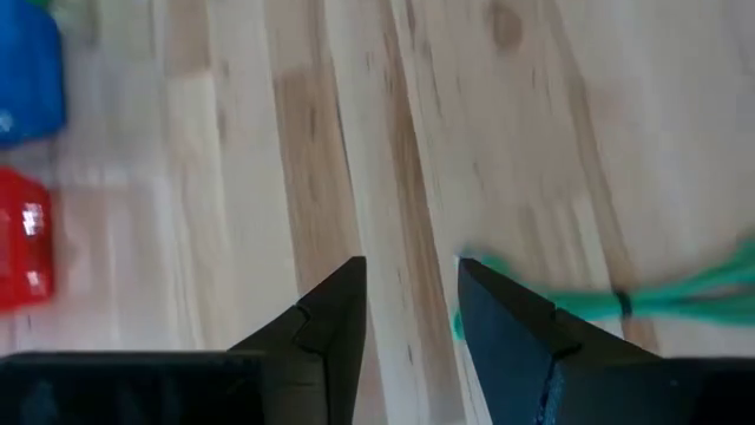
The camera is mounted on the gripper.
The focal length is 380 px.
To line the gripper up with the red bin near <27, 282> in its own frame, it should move 25 cm left and 8 cm down.
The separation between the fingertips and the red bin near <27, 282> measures 29 cm.
